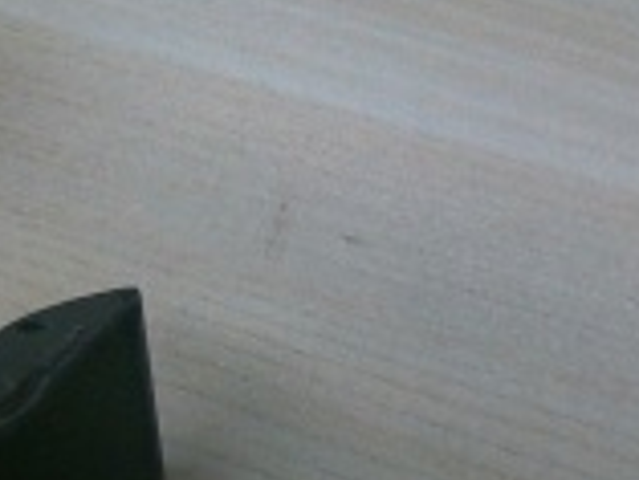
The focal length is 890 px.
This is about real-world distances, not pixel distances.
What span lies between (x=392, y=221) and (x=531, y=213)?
1.8 cm

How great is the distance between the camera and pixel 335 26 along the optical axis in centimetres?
13.1

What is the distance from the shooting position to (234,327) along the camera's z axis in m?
0.111

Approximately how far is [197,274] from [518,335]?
0.041m

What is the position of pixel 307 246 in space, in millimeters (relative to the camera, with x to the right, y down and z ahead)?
(-1, 1, 114)

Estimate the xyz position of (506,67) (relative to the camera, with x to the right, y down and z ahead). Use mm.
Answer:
(26, -24, 122)

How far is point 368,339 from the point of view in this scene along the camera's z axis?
0.350 feet

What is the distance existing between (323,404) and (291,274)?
0.69 inches

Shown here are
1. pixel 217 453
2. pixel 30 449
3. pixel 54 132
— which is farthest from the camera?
pixel 54 132

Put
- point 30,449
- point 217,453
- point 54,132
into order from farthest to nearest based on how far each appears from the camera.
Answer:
point 54,132 > point 217,453 > point 30,449

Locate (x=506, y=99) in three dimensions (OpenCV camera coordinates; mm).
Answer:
(26, -19, 120)

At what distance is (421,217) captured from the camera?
11.3cm

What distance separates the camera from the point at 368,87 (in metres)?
0.125

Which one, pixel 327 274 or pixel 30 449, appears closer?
pixel 30 449

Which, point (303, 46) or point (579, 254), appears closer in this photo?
point (579, 254)

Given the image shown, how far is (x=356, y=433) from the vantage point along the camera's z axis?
0.101 m

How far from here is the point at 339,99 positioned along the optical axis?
0.124 meters

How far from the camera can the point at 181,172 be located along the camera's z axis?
0.403 ft

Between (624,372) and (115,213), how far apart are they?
0.222ft

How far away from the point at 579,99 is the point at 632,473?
0.052 metres

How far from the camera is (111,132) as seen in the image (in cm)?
12.8
